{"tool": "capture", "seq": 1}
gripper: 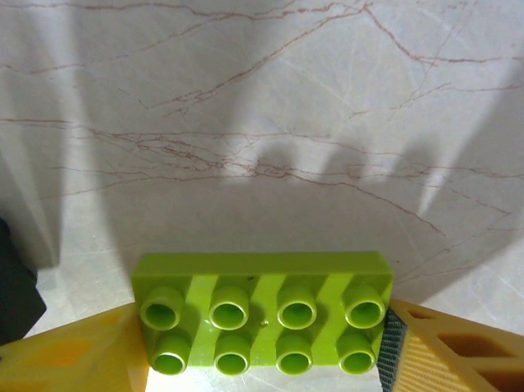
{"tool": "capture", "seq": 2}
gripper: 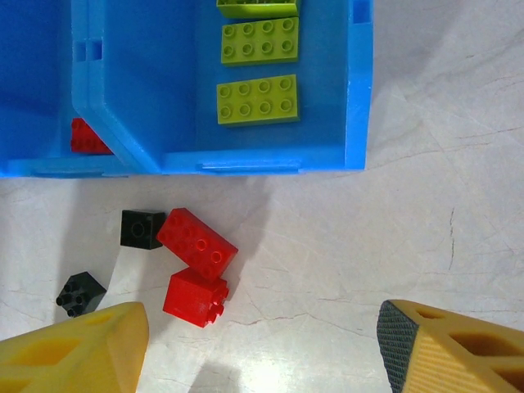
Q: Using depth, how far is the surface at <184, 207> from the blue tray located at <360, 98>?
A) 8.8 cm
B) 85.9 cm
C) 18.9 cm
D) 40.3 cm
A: C)
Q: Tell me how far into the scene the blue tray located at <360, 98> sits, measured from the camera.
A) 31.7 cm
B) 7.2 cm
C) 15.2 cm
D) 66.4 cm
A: C)
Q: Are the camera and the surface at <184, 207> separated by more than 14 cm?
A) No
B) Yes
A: B)
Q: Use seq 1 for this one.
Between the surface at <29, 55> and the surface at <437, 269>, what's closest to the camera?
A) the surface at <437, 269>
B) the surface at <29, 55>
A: B)
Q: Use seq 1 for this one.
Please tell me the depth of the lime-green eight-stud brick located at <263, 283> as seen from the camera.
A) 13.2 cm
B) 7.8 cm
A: B)
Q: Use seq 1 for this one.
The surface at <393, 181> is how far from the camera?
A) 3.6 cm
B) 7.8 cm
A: B)
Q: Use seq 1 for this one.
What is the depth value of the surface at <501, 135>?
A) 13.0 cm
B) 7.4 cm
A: B)
